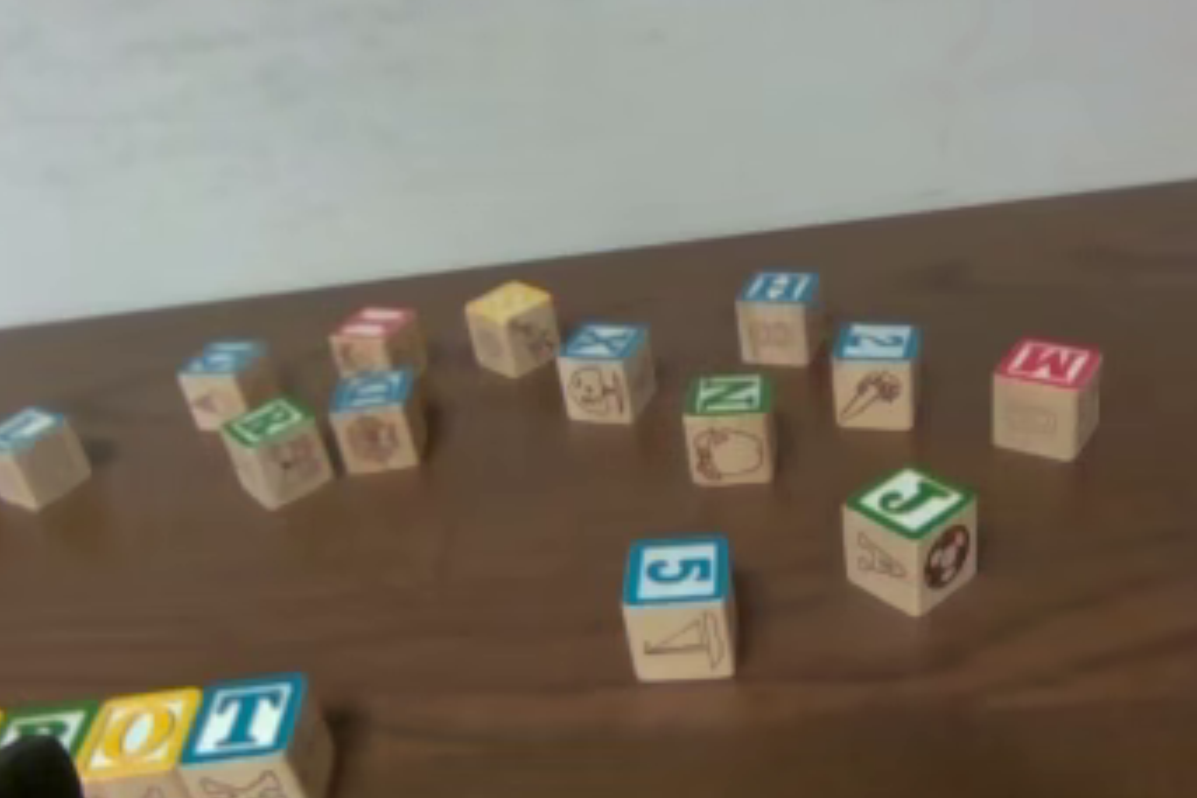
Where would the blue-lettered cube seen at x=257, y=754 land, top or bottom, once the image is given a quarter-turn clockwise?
top
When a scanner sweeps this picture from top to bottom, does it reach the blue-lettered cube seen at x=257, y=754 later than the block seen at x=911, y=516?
yes
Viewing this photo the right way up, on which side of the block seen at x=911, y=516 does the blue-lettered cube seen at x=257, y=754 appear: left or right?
left
